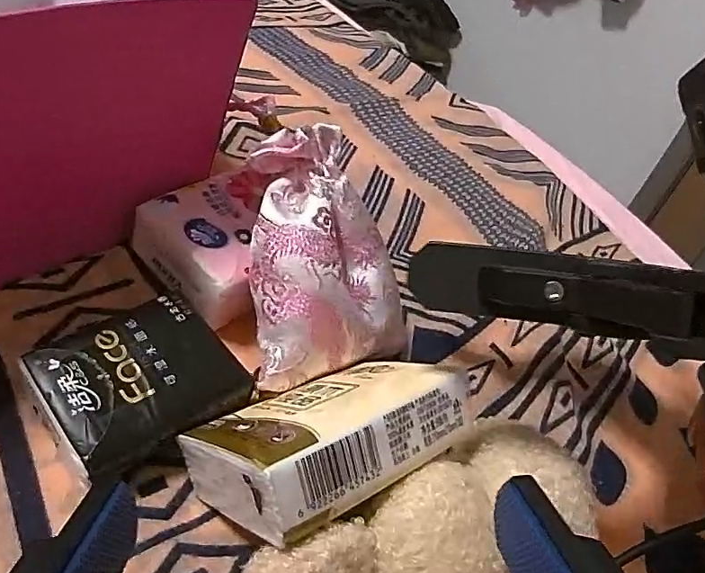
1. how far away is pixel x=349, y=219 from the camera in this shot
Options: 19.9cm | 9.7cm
19.9cm
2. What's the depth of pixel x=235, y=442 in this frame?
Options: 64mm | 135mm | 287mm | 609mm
135mm
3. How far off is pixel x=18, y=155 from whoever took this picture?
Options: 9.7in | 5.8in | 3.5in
5.8in
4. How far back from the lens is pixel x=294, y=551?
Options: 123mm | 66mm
123mm
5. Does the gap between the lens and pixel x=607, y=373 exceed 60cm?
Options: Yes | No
No
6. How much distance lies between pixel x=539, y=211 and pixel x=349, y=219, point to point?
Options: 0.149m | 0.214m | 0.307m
0.214m
